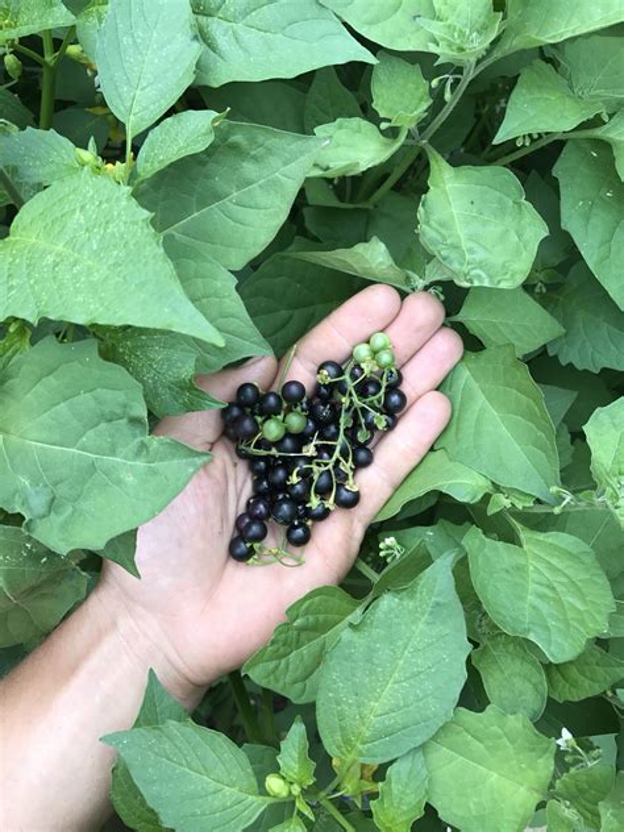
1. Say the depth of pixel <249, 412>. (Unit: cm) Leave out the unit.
55.6
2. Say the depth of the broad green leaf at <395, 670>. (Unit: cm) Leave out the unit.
48.6
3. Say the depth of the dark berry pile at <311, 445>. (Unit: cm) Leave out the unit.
55.1
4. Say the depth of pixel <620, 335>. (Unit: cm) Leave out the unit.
58.2
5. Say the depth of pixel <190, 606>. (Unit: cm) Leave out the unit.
55.8
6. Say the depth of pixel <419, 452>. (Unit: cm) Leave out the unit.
57.3
